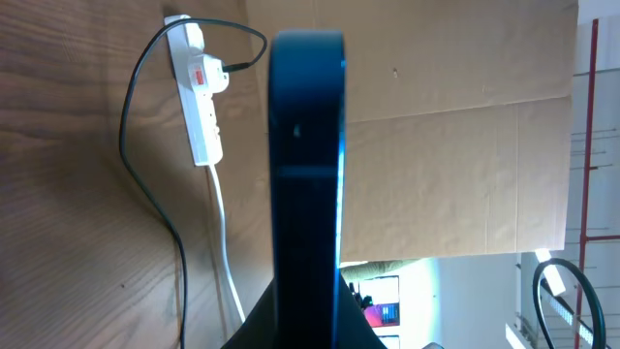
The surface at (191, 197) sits 44.5 centimetres from the camera.
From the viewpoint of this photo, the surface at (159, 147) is 37.9 centimetres away.
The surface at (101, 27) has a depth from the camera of 30.1 centimetres.
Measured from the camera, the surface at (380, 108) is 83.7 centimetres away.
